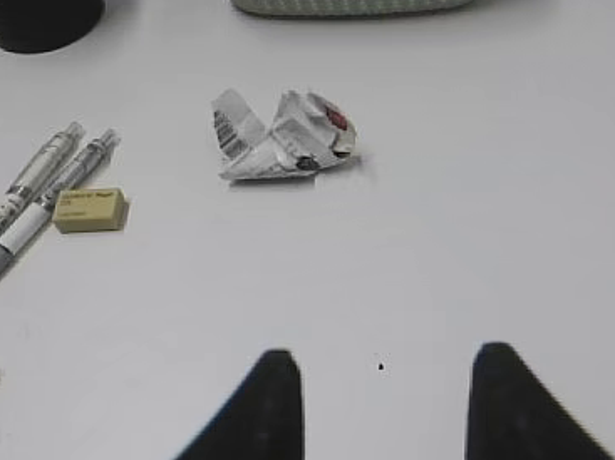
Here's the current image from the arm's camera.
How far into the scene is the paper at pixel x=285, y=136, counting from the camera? Roughly 17.9 inches.
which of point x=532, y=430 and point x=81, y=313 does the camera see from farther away Point x=81, y=313.
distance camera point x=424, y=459 Roughly 13.3 inches.
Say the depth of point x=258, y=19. Roughly 21.0 inches.
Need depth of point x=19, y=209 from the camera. Roughly 17.9 inches.
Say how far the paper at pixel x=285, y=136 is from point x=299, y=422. Roughly 13.8 inches.
